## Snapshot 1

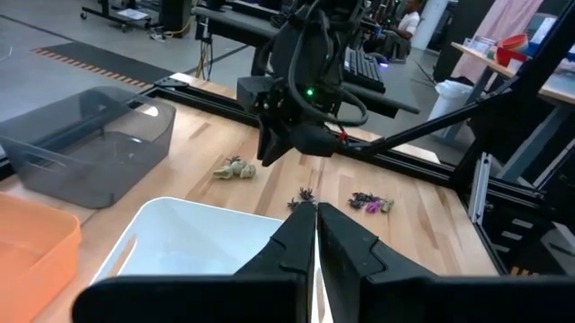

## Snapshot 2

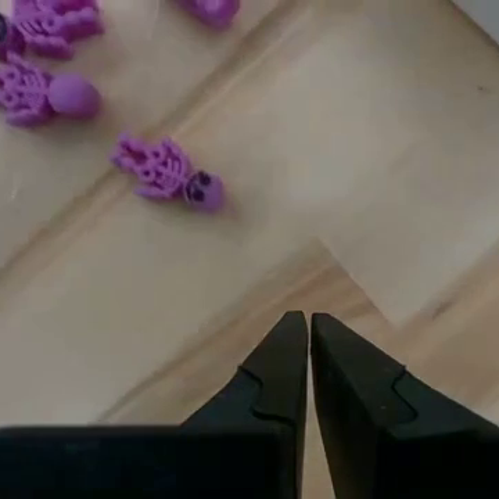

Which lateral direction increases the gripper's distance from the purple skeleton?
right
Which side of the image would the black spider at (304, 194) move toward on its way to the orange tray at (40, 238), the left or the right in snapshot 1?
left
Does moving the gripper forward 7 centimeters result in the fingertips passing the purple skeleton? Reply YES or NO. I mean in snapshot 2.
YES
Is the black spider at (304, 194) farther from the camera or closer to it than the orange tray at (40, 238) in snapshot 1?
farther
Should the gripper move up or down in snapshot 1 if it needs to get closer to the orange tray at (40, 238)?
down
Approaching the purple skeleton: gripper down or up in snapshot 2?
up
